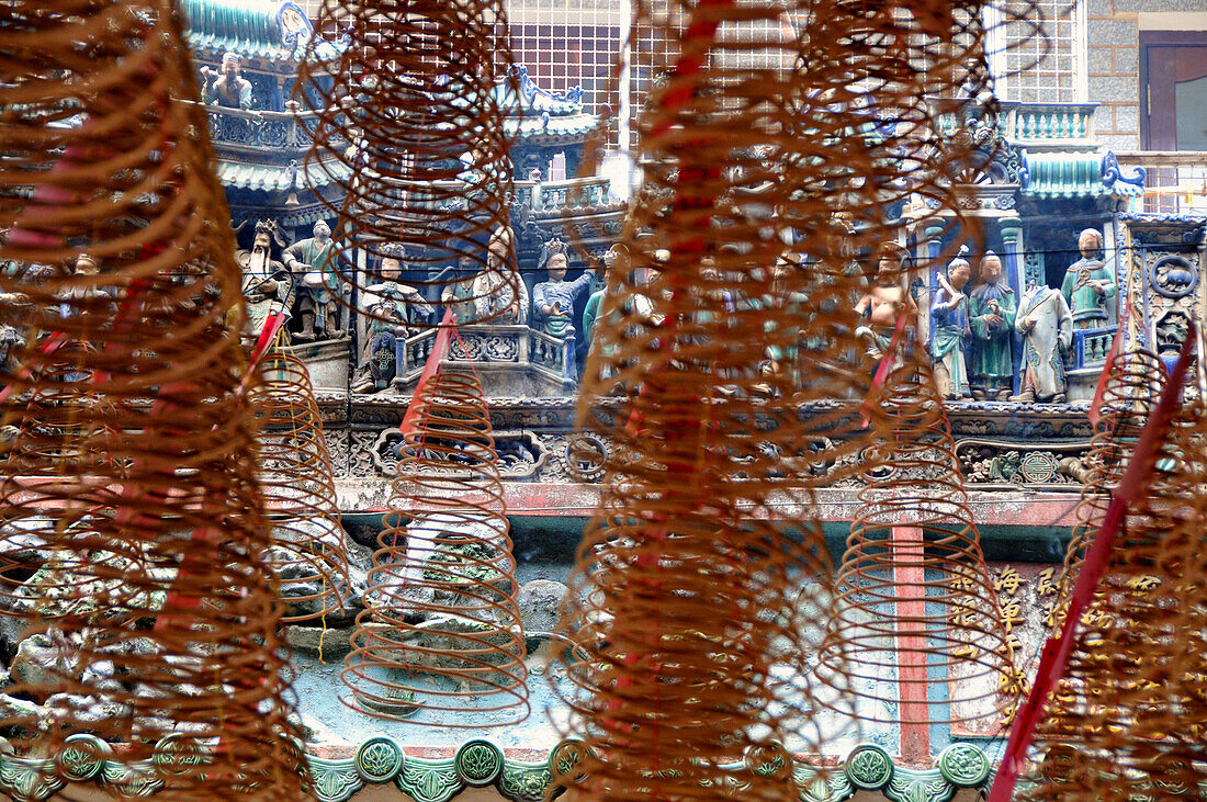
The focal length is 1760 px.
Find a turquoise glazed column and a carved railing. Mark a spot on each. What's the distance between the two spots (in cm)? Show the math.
Turquoise glazed column: at (1014, 280), depth ≈ 431.3 cm
Carved railing: at (494, 352), depth ≈ 421.7 cm
Offset in the image plane ≈ 128.4 cm
Depth offset = 431.3 - 421.7 = 9.6 cm
Total distance = √(offset in the image plane² + depth offset²) = √(128.4² + 9.6²) = 128.8 cm
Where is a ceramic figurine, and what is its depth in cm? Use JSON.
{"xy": [951, 329], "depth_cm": 424.4}
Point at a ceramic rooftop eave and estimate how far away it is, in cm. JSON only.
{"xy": [1079, 177], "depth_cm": 434.2}
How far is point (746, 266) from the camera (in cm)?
179.0
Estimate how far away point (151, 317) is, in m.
1.761
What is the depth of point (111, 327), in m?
1.754
